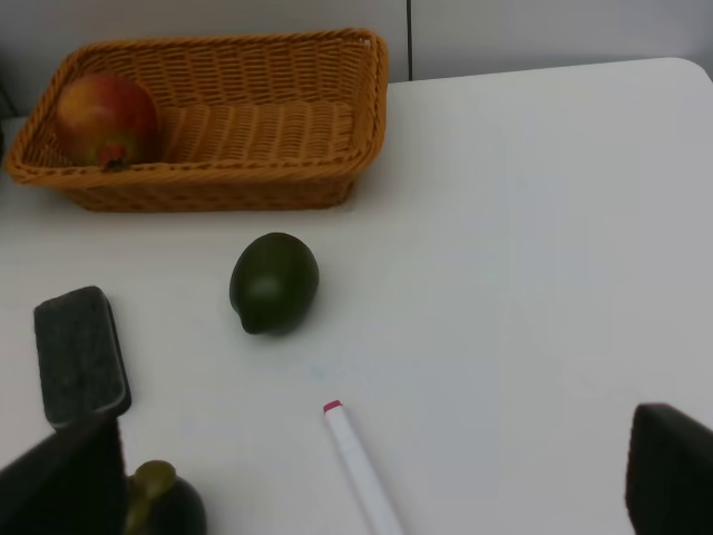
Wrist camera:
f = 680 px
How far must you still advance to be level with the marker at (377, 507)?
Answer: 0.19 m.
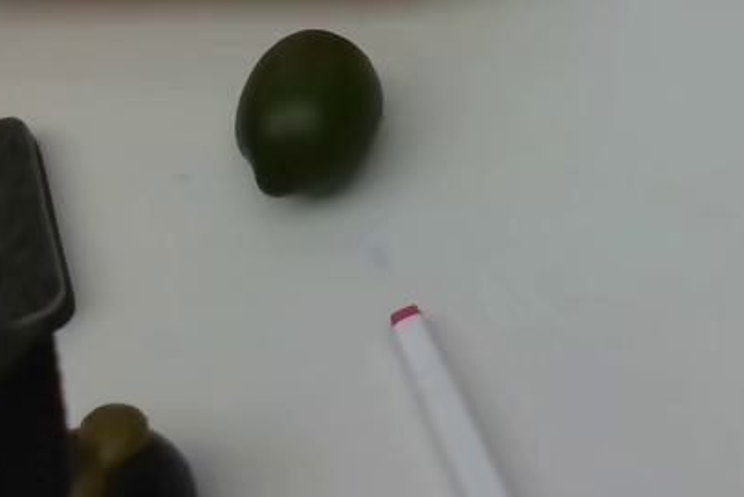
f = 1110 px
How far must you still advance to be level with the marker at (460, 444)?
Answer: 0.20 m.
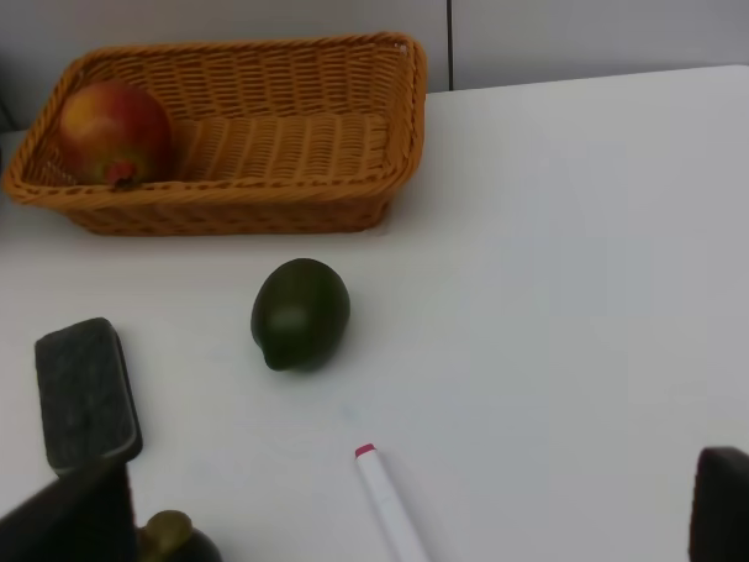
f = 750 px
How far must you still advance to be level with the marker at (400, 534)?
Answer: 0.21 m.
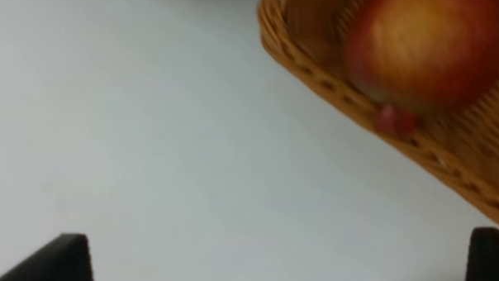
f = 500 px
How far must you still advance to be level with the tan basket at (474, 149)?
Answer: 0.20 m.
